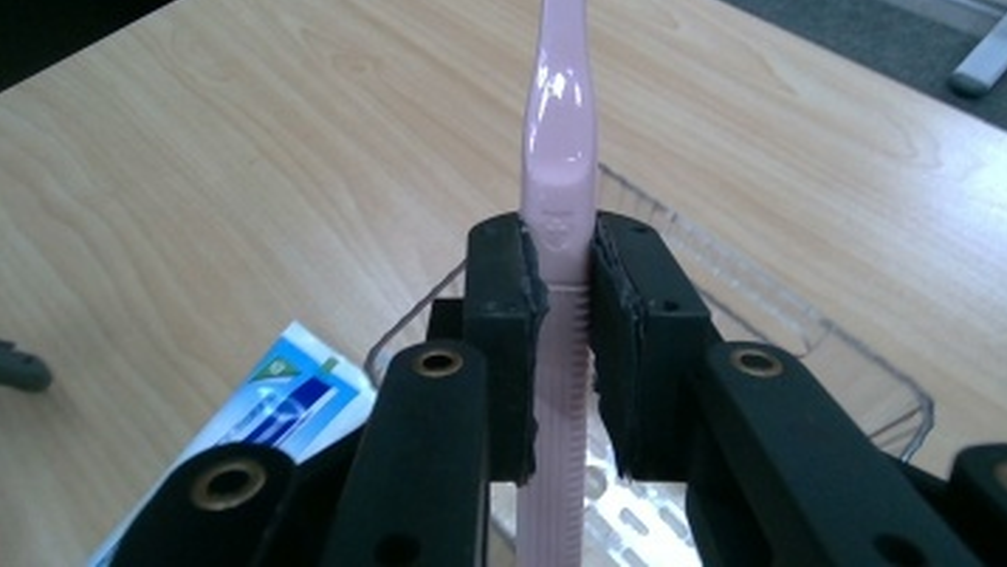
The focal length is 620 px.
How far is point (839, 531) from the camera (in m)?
0.048
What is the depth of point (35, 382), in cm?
25.1
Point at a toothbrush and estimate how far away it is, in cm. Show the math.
Pixel: (559, 108)
Endpoints: (528, 227), (593, 230)
Apparent span = √((593 − 528)² + (230 − 227)²) = 65 px
Physical span ≈ 1.0 cm
Distance from the camera = focal length × physical span / apparent span = 620 × 1.0 / 65 = 9.5 cm
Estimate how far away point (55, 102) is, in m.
0.392
